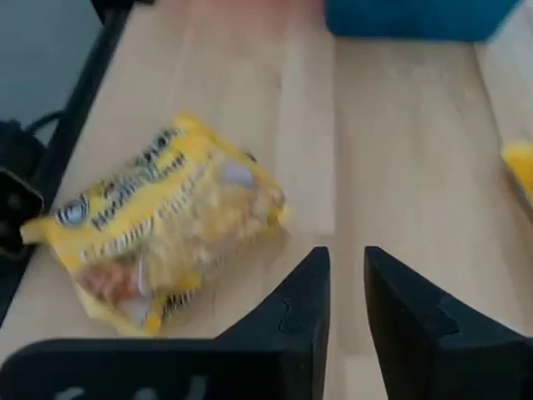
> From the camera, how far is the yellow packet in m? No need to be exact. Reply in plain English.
From the viewpoint of this photo, the yellow packet is 0.21 m away.
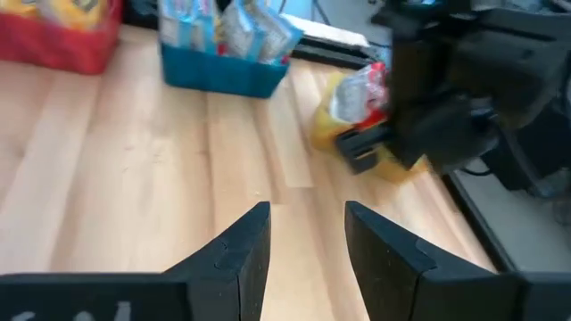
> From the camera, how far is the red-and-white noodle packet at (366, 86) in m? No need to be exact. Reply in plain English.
From the viewpoint of this photo, the red-and-white noodle packet at (366, 86) is 0.38 m away.
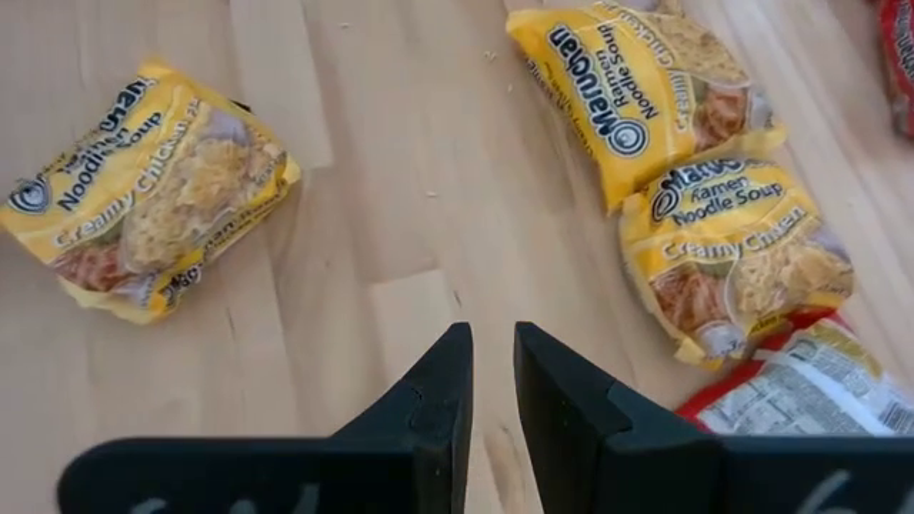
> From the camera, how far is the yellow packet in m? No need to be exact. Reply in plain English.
From the viewpoint of this photo, the yellow packet is 0.23 m away.
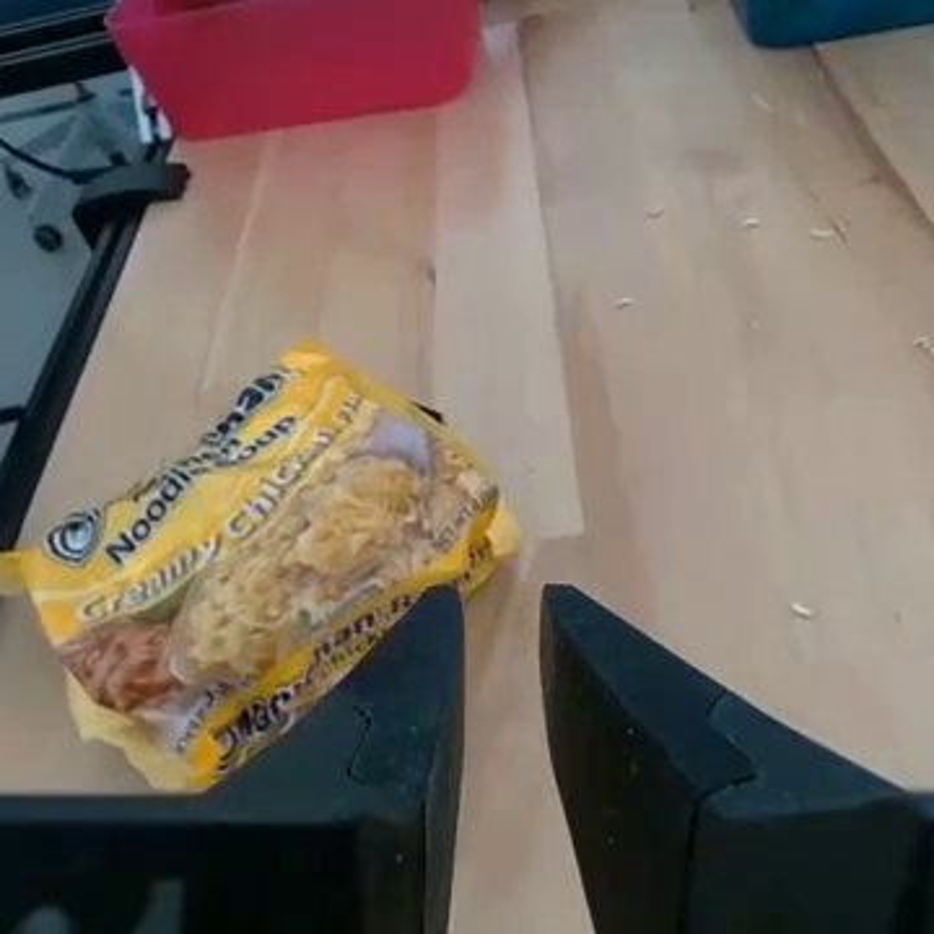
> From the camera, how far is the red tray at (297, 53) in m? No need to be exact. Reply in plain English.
From the viewpoint of this photo, the red tray is 0.42 m away.
